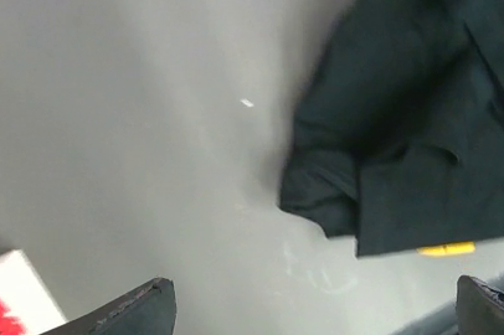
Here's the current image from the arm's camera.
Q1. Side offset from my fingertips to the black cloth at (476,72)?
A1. 11.6 cm to the right

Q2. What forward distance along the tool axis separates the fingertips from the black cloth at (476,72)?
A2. Around 23.0 cm

